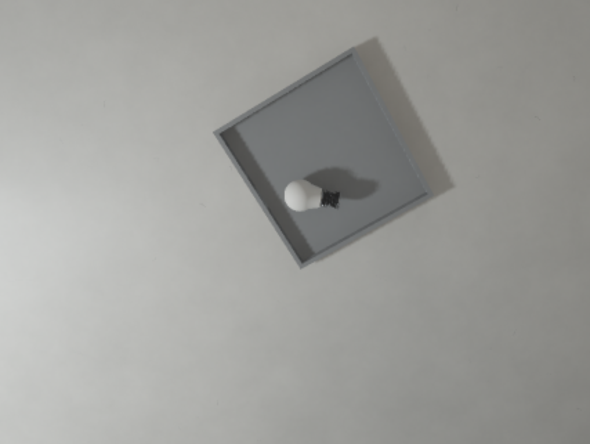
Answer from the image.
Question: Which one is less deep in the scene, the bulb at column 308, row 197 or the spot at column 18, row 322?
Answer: The bulb at column 308, row 197.

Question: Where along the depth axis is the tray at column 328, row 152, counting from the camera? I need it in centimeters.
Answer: 40 cm.

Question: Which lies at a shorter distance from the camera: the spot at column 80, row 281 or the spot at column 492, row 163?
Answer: The spot at column 492, row 163.

